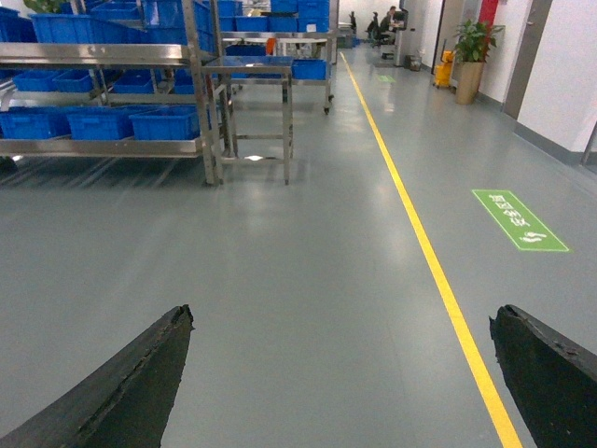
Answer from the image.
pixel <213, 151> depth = 2.56 metres
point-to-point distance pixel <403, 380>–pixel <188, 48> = 2.08 metres
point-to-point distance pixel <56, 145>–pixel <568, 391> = 2.87 metres
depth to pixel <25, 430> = 0.06 metres
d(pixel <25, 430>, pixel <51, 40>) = 2.73 metres
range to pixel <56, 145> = 2.36 metres
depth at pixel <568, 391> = 0.07 metres
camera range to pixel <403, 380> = 1.27 metres
